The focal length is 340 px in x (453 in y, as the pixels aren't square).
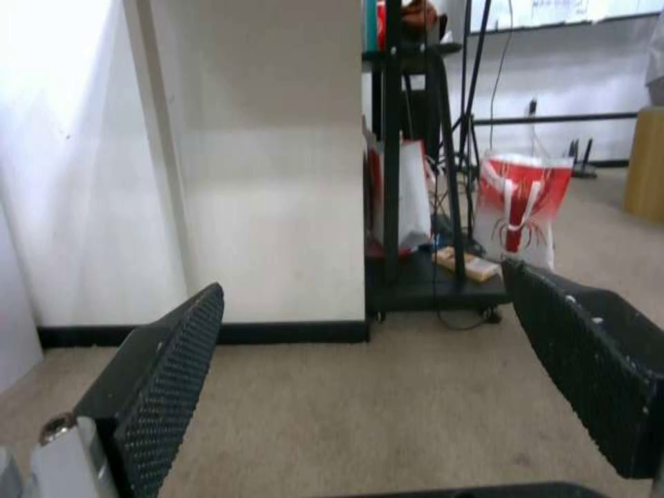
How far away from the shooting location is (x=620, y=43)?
251.2cm

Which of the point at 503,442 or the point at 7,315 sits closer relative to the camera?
the point at 503,442

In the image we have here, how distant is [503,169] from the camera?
4.038ft

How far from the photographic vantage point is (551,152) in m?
2.73

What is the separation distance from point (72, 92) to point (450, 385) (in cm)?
99.7

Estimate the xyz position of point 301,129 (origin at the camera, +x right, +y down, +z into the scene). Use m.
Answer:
(-0.069, -0.215, 0.770)

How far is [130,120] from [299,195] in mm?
412

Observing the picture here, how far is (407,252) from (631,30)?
2.70 metres

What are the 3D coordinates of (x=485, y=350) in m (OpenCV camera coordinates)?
(0.389, 0.181, 0.857)

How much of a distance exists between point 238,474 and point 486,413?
1.617 feet

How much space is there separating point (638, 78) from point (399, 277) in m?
2.87

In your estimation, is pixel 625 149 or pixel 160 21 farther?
pixel 625 149

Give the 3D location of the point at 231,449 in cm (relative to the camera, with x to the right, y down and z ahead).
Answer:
(-19.3, 27.9, 64.4)

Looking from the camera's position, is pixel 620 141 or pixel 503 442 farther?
pixel 620 141

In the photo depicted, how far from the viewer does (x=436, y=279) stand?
101.3 centimetres

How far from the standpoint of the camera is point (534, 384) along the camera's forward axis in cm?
74.8

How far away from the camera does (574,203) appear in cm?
198.2

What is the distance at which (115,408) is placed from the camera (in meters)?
0.07

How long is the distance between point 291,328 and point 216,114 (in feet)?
1.43

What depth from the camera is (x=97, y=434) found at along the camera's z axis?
6.3cm

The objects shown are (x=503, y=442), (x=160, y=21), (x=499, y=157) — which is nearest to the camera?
(x=503, y=442)

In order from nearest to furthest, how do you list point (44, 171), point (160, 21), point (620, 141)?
point (160, 21), point (44, 171), point (620, 141)

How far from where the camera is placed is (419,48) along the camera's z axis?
33.43 inches
